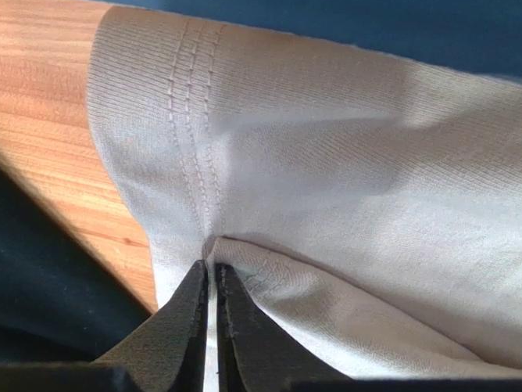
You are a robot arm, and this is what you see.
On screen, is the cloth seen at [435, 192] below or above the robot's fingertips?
Above
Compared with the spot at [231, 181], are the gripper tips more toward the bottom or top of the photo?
Bottom
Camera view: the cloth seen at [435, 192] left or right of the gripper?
Right
